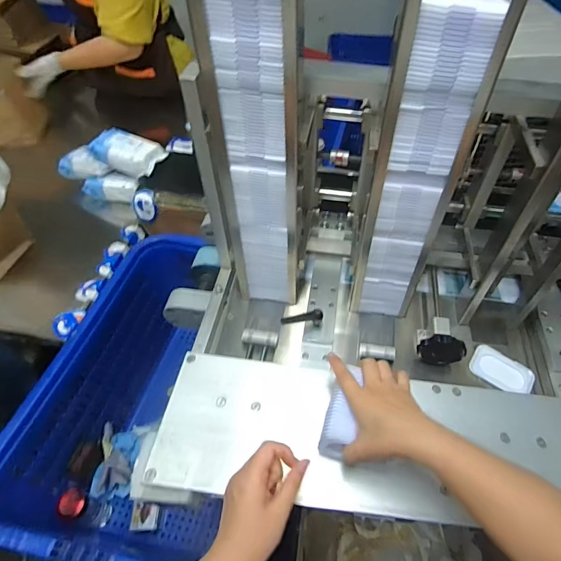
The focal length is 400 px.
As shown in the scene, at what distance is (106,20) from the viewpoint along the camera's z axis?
1243 millimetres

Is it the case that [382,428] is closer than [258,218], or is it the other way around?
[382,428]

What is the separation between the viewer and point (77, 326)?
95.8 cm

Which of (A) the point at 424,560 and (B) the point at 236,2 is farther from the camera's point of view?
(A) the point at 424,560

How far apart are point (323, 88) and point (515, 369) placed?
1.760 ft

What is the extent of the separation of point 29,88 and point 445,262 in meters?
1.33

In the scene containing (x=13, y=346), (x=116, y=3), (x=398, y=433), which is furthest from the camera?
(x=116, y=3)

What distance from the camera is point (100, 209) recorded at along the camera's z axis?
1226 mm

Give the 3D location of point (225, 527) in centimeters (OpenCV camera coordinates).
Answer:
(-5.0, 23.5, 40.3)

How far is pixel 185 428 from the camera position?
561 mm

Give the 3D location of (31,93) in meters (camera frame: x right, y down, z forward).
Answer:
(-0.774, -0.591, 1.309)

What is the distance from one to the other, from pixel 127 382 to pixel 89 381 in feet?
0.43

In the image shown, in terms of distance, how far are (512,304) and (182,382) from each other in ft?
1.93

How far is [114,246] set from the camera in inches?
42.41

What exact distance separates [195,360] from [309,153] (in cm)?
37.0

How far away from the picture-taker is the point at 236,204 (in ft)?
1.85

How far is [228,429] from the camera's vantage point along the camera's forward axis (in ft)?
1.85

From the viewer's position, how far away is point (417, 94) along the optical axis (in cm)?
39.5

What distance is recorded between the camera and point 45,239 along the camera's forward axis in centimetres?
109.2

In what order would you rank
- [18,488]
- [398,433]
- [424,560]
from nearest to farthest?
[398,433] → [18,488] → [424,560]

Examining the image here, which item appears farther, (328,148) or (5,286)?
(5,286)

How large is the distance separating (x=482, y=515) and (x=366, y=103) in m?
0.51

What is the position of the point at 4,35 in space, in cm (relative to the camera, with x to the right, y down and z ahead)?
(-104.0, -93.9, 158.6)
